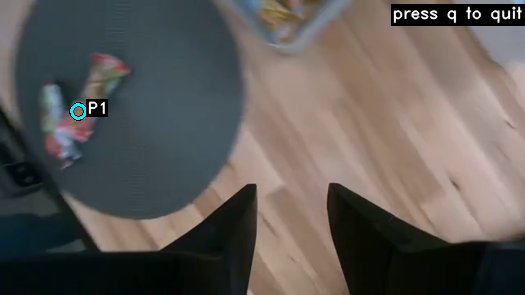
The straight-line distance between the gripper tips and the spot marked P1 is 0.384 m.
